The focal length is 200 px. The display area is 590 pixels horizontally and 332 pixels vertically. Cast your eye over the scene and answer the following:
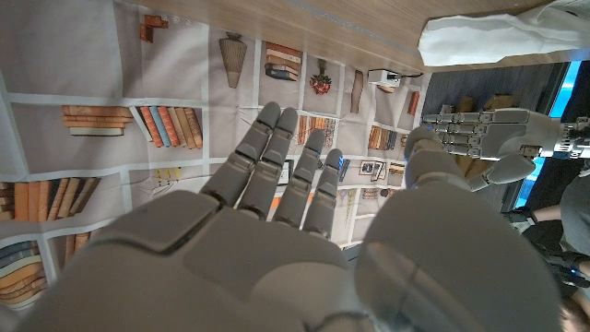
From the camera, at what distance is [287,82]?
69.2 centimetres

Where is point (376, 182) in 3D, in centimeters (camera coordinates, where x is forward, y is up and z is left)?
(109.4, -4.3, -41.6)

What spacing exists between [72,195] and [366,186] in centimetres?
106.1

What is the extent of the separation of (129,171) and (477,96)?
208.8cm

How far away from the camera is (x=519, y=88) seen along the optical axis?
1.36 metres

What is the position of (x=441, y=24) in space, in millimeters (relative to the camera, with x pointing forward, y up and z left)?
(388, 260, -270)

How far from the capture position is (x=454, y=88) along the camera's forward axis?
63.21 inches

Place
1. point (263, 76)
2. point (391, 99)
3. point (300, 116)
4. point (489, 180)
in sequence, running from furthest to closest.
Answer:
point (391, 99) → point (300, 116) → point (263, 76) → point (489, 180)

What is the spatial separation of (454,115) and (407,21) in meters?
0.20

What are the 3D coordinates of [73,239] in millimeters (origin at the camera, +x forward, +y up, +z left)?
(525, -156, 577)

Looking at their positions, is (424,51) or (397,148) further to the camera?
(397,148)

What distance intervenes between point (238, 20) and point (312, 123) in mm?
392

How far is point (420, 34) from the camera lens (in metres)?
0.46

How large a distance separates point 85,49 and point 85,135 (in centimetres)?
17.1

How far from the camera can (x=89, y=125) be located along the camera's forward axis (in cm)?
47.4

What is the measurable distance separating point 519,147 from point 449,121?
114 millimetres

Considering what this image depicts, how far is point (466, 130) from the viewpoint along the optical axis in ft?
1.33

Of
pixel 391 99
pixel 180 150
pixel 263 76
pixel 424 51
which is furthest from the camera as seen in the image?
pixel 391 99

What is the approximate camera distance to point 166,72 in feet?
1.69

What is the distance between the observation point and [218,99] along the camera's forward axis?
596mm

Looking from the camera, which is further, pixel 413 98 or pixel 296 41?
pixel 413 98

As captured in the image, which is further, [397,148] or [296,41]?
[397,148]

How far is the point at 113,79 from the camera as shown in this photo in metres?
0.47
